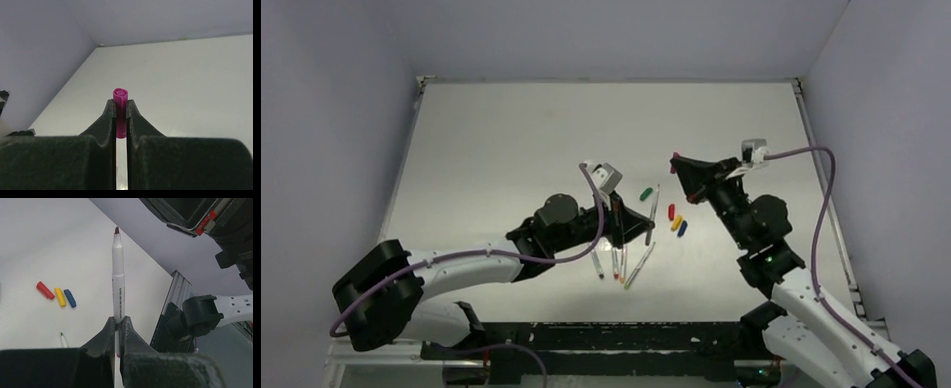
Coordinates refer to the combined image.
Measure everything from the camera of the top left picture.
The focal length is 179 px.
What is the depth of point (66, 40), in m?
0.875
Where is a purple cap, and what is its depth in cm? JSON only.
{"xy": [120, 105], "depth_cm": 13.5}
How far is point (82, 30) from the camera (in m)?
0.937
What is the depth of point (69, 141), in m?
0.035
